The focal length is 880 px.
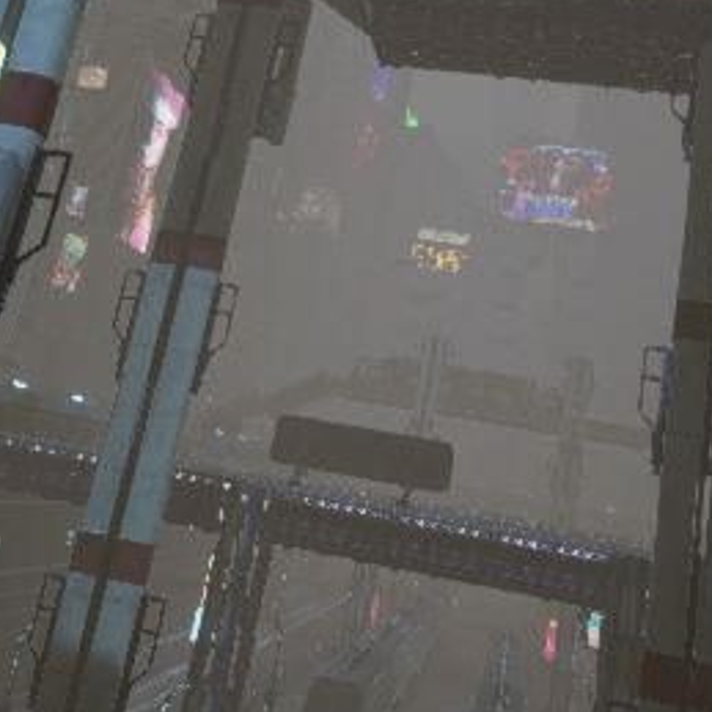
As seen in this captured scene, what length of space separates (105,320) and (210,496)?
4061cm

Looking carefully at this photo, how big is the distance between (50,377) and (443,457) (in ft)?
123

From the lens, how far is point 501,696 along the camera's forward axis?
39.3m

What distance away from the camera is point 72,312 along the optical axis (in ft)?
215

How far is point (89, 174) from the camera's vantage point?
67.0 metres

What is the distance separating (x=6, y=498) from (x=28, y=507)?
1963 millimetres

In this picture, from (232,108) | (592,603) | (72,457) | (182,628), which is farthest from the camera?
(182,628)

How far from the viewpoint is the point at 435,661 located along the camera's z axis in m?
80.2

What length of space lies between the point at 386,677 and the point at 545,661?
3360 centimetres

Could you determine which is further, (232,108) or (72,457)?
(72,457)

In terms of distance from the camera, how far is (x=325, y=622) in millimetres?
82497

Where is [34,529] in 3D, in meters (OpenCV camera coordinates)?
(-15.43, 7.95, 44.95)

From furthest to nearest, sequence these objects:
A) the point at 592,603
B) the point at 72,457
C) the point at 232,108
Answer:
the point at 72,457 → the point at 592,603 → the point at 232,108

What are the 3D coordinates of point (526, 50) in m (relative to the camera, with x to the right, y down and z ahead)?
(5.95, -10.70, 29.12)

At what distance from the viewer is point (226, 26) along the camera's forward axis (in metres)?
27.9

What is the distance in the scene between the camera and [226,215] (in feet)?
88.6

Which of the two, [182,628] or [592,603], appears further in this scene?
[182,628]

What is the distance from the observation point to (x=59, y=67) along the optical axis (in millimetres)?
16644

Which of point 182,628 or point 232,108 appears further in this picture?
point 182,628

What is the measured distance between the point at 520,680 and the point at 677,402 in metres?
33.2

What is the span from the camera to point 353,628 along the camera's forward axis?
209ft

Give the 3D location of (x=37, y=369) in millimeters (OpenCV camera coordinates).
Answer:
(-22844, 468, 65329)

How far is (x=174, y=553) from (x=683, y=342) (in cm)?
4673
